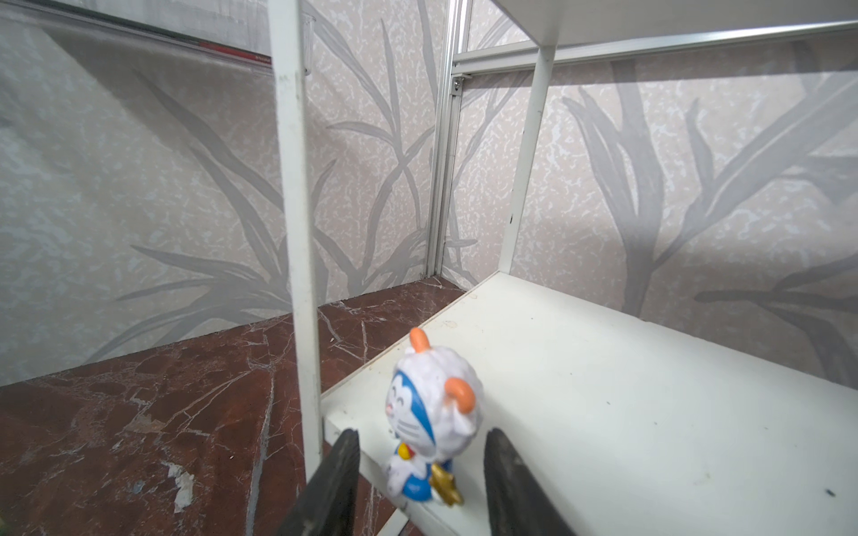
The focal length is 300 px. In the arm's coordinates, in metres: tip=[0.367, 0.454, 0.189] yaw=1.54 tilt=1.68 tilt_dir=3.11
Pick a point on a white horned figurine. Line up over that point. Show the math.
White horned figurine: at (433, 410)
Going straight down, the gripper lands at: (414, 442)
Gap right in the image ~ 0.003 m
Gap up in the image ~ -0.009 m (measured in the arm's xy plane; from this camera angle, the point appears above the landing spot)
Image right, in the arm's axes = (cos(yaw), sin(yaw)) = (cos(1.54), sin(1.54)) = (0.031, 1.000)
Image up, in the arm's axes = (-sin(yaw), cos(yaw)) = (-1.000, 0.031)
Move = gap right * image right + gap up * image up = 0.003 * (0.031, 1.000) + (-0.009) * (-1.000, 0.031) = (0.009, 0.003) m
New position = tip + move = (0.367, 0.454) + (0.009, 0.003) = (0.376, 0.457) m
Length of the move = sqrt(0.009**2 + 0.003**2) = 0.009 m
Lined up already (within 0.02 m)? 0.009 < 0.02, so yes
